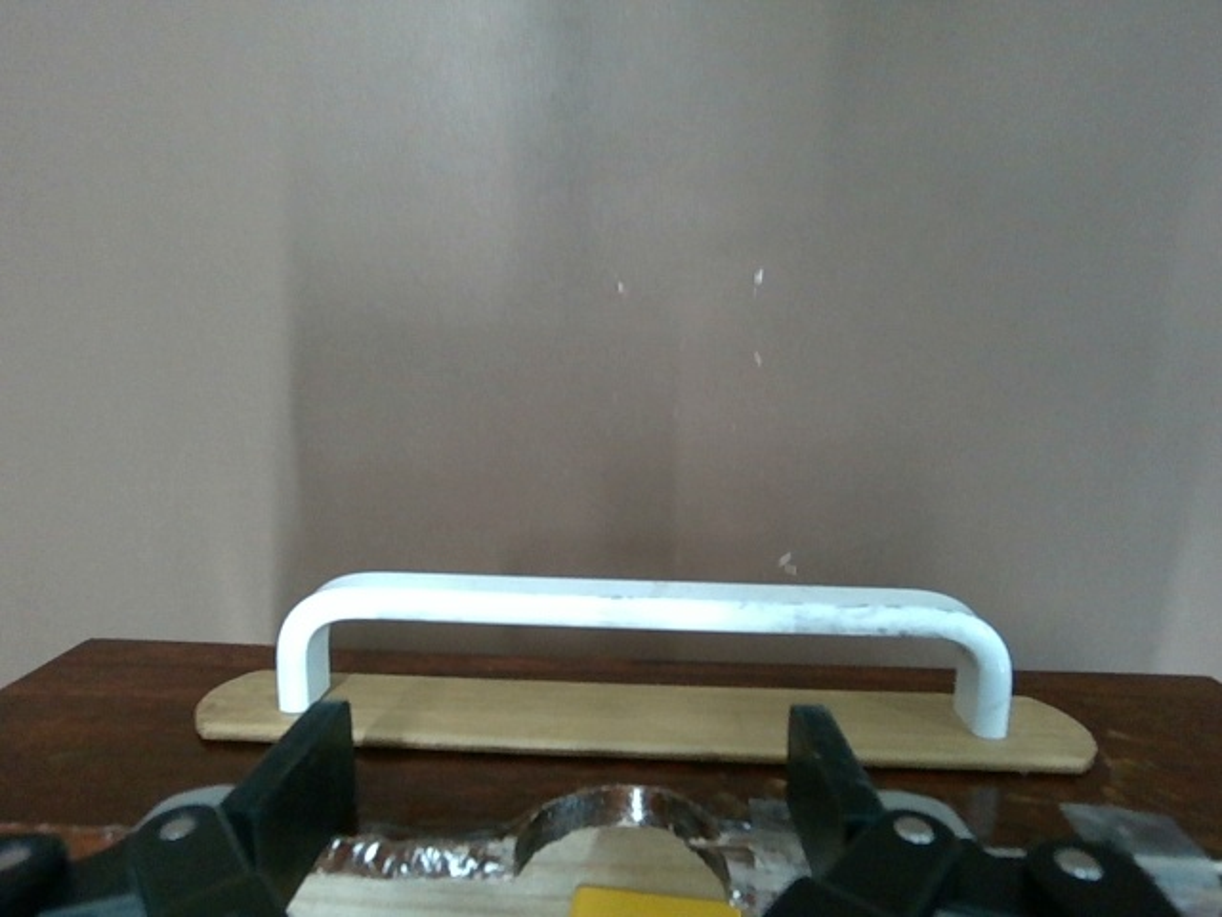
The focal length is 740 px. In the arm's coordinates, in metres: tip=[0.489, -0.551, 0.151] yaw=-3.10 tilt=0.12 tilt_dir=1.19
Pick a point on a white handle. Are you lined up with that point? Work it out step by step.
White handle: at (640, 608)
Where the gripper would land: (611, 536)
Error right in the image ≈ 0.015 m
Error up in the image ≈ 0.016 m (as if seen from straight overhead; perspective puts the point's pixel below the landing spot)
Image right, in the arm's axes = (cos(yaw), sin(yaw)) = (cos(-3.10), sin(-3.10)) = (-0.999, -0.042)
Image up, in the arm's axes = (-sin(yaw), cos(yaw)) = (0.042, -0.999)
Move = error right × image right + error up × image up = 0.015 × (-0.999, -0.042) + 0.016 × (0.042, -0.999) = (-0.014, -0.017) m
New position = tip + move = (0.489, -0.551) + (-0.014, -0.017) = (0.475, -0.568) m
Length of the move = √((-0.014)² + (-0.017)²) = 0.022 m
Lined up (within 0.02 m)? 0.022 ≥ 0.02, so no
